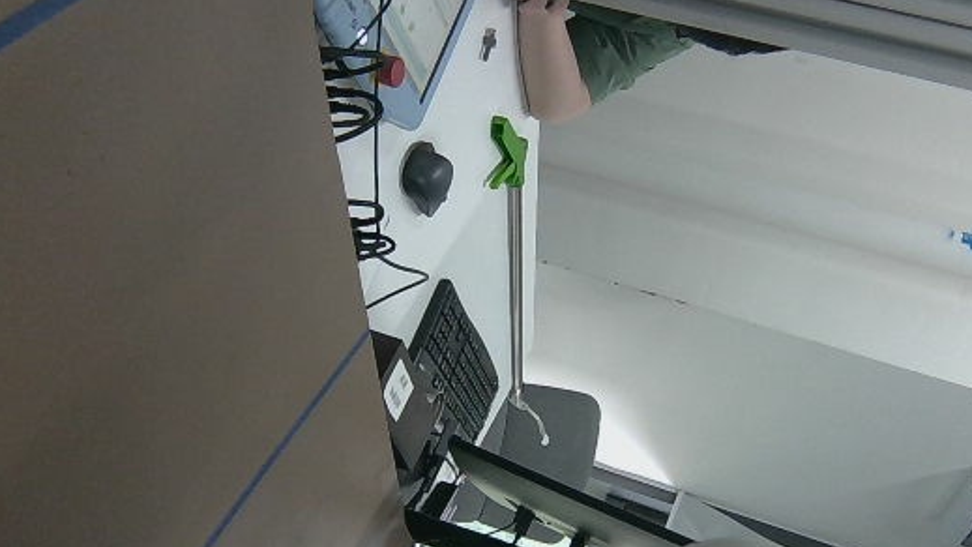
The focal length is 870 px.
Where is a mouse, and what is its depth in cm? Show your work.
Position in the image: (426, 175)
Opposite edges: (409, 195), (443, 156)
Size in pixels = sqrt((443 - 409)**2 + (195 - 156)**2) = 52 px
True size ~ 6.1 cm
Distance from the camera = focal length * true size / size in pixels = 870 * 6.1 / 52 = 102.1 cm
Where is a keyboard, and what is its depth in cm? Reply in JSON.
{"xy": [446, 349], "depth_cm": 127.2}
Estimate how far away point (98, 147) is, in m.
0.433
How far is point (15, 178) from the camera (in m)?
0.392
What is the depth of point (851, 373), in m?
2.343
